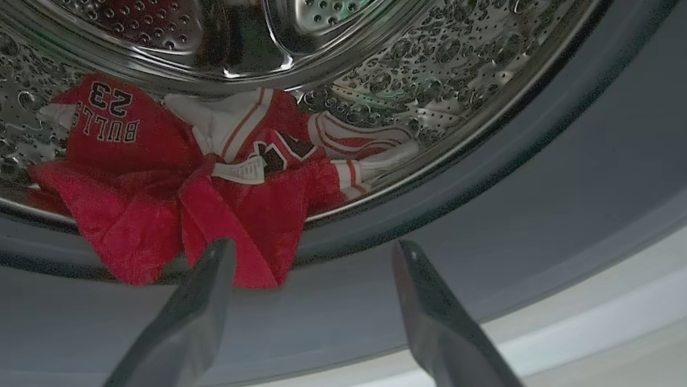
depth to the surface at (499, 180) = 16 centimetres
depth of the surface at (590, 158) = 14 centimetres
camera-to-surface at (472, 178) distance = 17 centimetres
